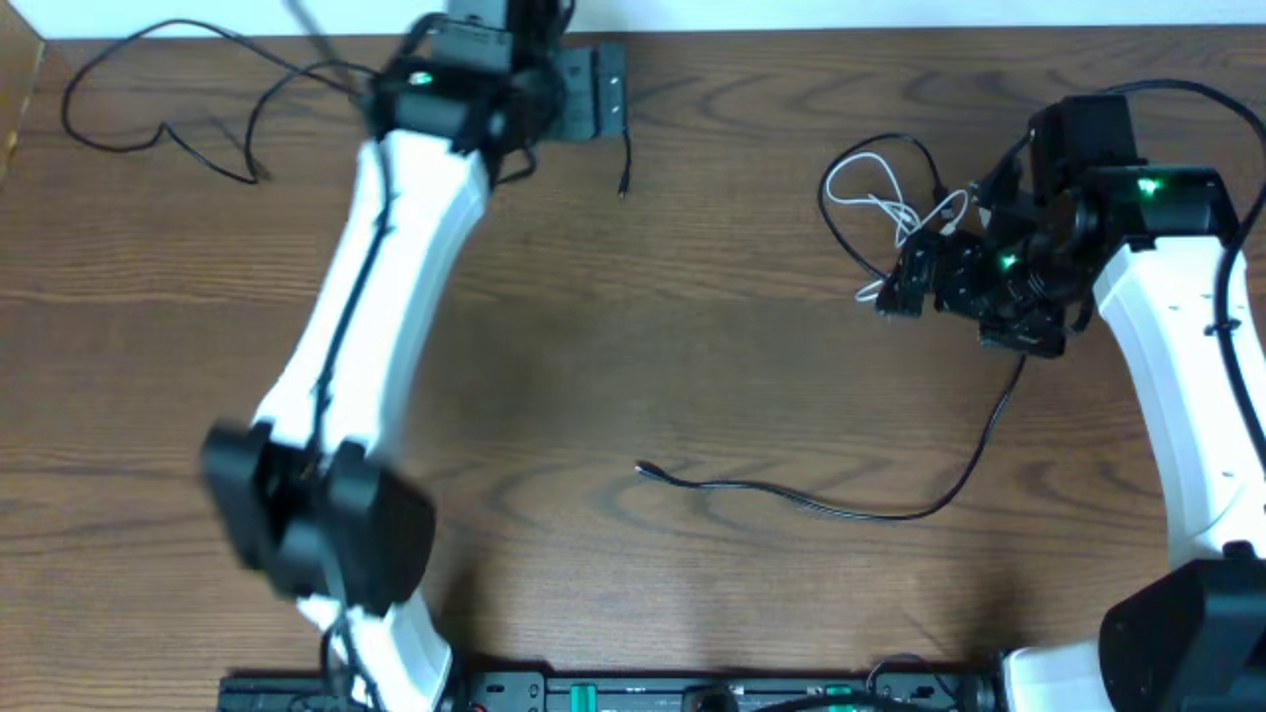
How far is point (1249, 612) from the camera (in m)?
0.396
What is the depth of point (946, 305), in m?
0.665
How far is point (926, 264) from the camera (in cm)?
69.1
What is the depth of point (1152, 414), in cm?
48.5
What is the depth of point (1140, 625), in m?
0.456
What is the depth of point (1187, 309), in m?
0.471
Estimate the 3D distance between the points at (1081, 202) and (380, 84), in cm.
40.7
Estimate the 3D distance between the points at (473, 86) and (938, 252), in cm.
38.1
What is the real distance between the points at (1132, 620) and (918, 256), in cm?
31.3
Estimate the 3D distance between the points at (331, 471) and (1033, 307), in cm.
48.2
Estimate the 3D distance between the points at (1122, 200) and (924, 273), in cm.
19.3
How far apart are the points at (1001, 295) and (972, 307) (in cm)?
2.6
